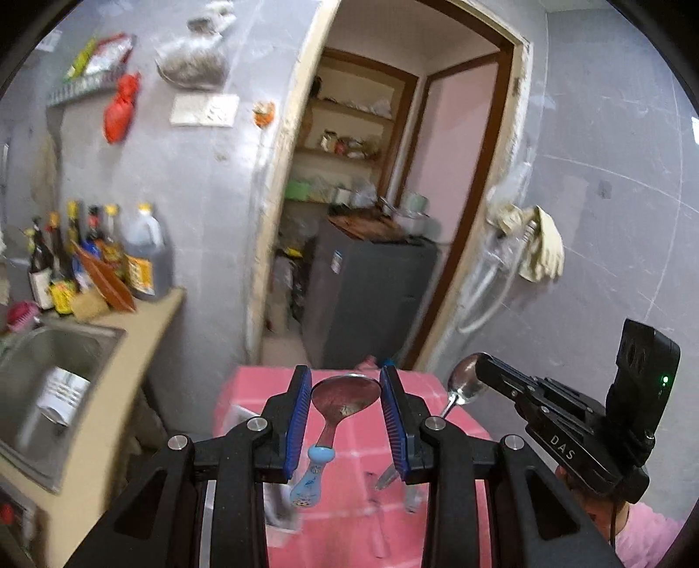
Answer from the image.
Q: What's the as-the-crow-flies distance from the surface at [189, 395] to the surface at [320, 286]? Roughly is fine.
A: 88cm
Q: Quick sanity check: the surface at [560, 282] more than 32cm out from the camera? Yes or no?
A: yes
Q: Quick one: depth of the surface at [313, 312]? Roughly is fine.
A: 158cm
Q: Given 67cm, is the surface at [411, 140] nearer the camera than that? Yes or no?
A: no
